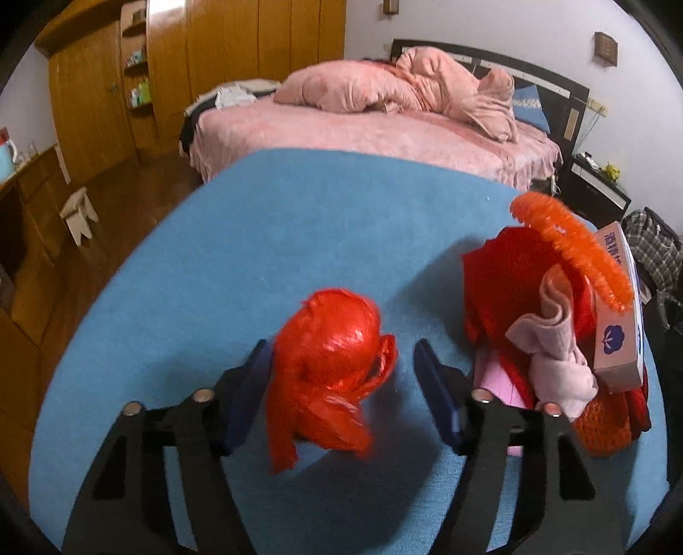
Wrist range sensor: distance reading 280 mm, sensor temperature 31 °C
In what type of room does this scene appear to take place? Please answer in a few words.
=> A bedroom
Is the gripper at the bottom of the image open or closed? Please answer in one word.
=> Open
For this image, determine the depth of the spot at (144, 182). Report lengths in inches. A rough figure will do.
=> Estimated at 62 in.
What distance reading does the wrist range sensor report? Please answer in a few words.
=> 280 mm
what depth is the spot at (124, 253) at
Report lengths in inches. A rough figure will do.
=> 40 in.
For my depth test, please say which of the blue cloth at pixel (256, 239) and the crumpled red bag at pixel (329, 367) is the farther object.
=> The blue cloth.
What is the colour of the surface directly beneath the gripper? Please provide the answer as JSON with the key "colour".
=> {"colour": "blue"}
